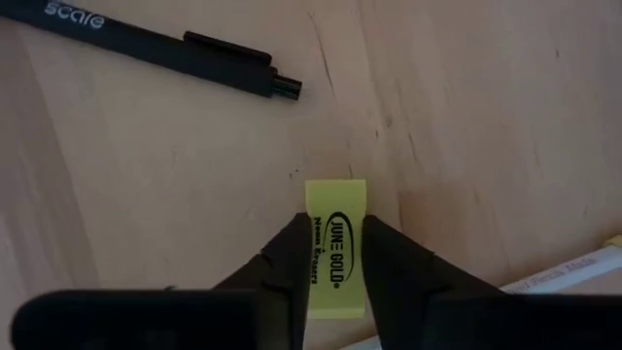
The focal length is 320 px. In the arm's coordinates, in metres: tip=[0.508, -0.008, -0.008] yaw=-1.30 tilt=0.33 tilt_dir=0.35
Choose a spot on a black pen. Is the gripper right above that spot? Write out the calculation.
Black pen: at (206, 57)
Where the gripper would land: (342, 232)
Gap right in the picture: about -0.040 m
Gap up in the picture: about 0.055 m
Picture right, in the arm's axes = (cos(yaw), sin(yaw)) = (cos(-1.30), sin(-1.30)) = (0.267, -0.964)
Picture up, in the arm's axes = (-sin(yaw), cos(yaw)) = (0.964, 0.267)
Move = gap right * picture right + gap up * picture up = -0.040 * (0.267, -0.964) + 0.055 * (0.964, 0.267) = (0.042, 0.053) m
New position = tip + move = (0.508, -0.008) + (0.042, 0.053) = (0.550, 0.045) m
Length of the move = sqrt(0.042^2 + 0.053^2) = 0.068 m
Lined up (within 0.02 m)? 0.068 >= 0.02, so no
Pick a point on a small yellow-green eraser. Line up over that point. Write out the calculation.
Small yellow-green eraser: at (335, 195)
Where the gripper would land: (342, 232)
Gap right in the picture: about -0.003 m
Gap up in the picture: about 0.013 m
Picture right, in the arm's axes = (cos(yaw), sin(yaw)) = (cos(-1.30), sin(-1.30)) = (0.267, -0.964)
Picture up, in the arm's axes = (-sin(yaw), cos(yaw)) = (0.964, 0.267)
Move = gap right * picture right + gap up * picture up = -0.003 * (0.267, -0.964) + 0.013 * (0.964, 0.267) = (0.012, 0.006) m
New position = tip + move = (0.508, -0.008) + (0.012, 0.006) = (0.520, -0.002) m
Length of the move = sqrt(0.012^2 + 0.006^2) = 0.013 m
Already lined up (within 0.02 m)? 0.013 < 0.02, so yes
